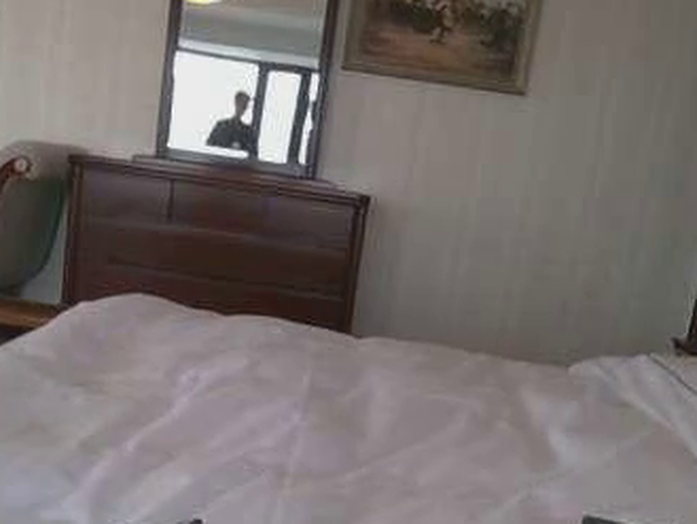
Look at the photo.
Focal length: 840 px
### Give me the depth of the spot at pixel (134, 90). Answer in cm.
I'd estimate 363.0 cm.

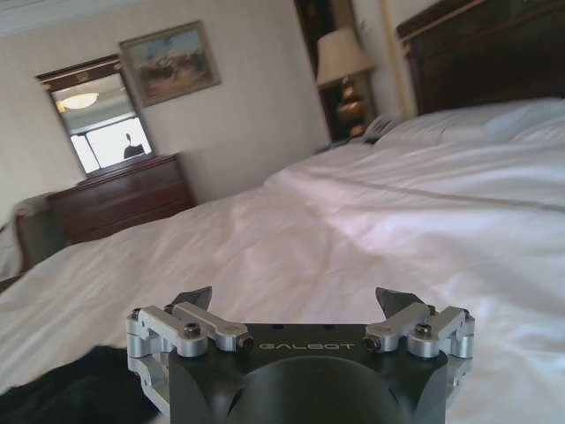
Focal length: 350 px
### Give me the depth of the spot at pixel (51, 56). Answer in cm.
I'd estimate 305.5 cm.

